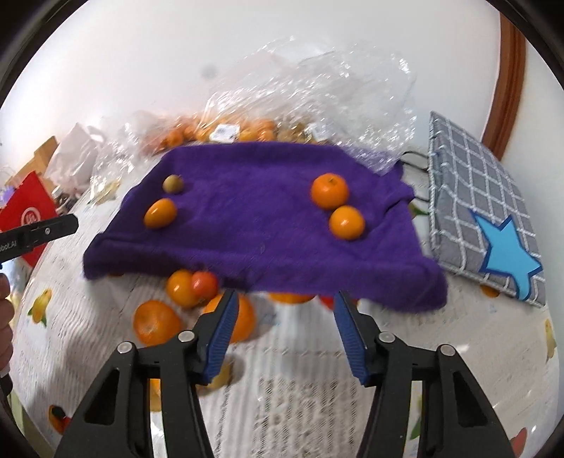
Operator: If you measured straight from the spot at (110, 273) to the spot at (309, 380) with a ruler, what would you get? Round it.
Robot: 23 centimeters
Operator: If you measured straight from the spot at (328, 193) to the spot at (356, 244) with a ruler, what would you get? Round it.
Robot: 6 centimeters
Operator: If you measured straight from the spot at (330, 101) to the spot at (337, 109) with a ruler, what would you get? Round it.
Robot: 2 centimeters
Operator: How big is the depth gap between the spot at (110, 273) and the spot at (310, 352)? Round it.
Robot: 4 centimeters
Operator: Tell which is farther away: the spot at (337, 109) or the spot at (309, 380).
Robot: the spot at (337, 109)
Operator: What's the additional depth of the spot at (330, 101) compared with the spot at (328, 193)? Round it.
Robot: 7 centimeters
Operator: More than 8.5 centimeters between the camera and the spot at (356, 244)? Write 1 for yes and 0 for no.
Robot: 1
